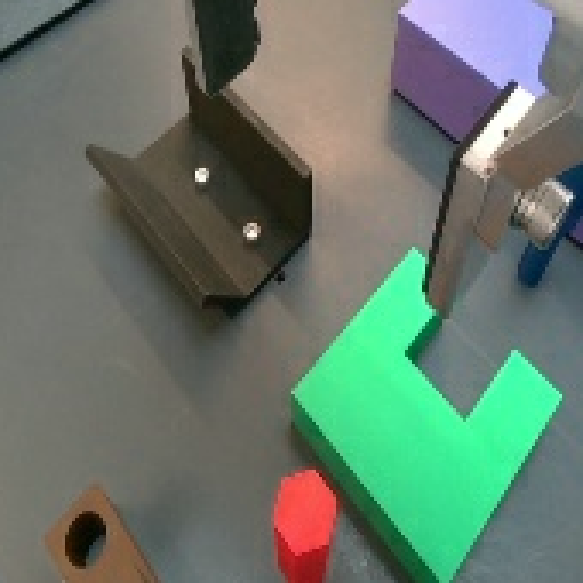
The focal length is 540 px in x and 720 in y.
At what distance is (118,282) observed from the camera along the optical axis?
341 mm

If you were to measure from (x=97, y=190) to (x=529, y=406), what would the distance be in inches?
11.49

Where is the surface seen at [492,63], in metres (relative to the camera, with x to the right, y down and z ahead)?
(0.130, -0.111, 0.340)

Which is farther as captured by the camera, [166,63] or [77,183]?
[166,63]

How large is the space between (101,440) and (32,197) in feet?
0.497

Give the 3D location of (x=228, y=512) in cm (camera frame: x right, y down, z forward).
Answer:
(-3.3, 8.6, 28.2)

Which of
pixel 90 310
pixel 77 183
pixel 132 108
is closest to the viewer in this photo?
pixel 90 310

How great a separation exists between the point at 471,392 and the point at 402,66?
0.612ft

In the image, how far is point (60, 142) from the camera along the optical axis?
0.390 meters

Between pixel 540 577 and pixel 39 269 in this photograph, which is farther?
pixel 39 269

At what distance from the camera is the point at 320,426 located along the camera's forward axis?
269 mm

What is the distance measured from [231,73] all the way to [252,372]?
164 millimetres

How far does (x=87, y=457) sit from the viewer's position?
295 millimetres

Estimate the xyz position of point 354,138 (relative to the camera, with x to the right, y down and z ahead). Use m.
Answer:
(0.046, -0.084, 0.388)

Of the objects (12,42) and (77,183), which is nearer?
(77,183)

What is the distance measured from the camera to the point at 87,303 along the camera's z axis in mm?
335

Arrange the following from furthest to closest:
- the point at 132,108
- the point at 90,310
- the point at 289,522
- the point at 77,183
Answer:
1. the point at 132,108
2. the point at 77,183
3. the point at 90,310
4. the point at 289,522

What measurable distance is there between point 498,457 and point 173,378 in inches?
7.06

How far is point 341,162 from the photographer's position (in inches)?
14.89

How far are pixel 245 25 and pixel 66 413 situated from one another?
0.212 m

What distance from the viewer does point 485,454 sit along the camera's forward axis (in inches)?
10.29

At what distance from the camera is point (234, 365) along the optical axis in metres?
0.316

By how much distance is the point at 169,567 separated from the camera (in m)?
0.271
